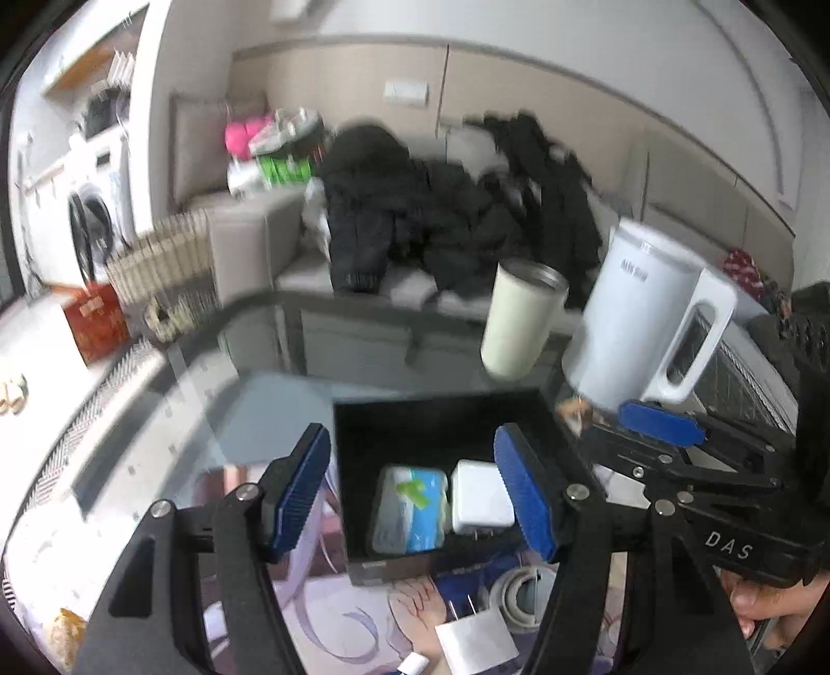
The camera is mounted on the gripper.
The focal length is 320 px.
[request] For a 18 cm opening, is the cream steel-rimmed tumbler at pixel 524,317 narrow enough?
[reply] yes
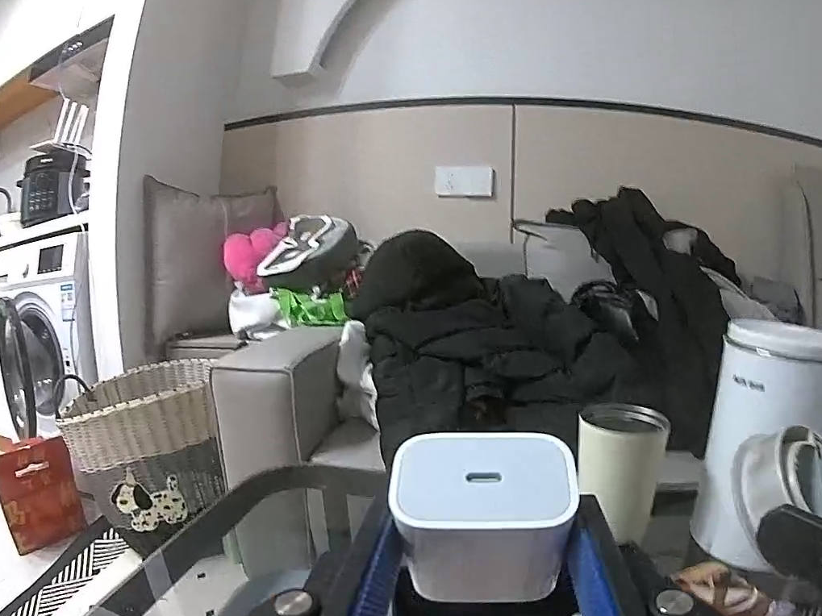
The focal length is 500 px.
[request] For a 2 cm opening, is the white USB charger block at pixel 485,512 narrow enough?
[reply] no
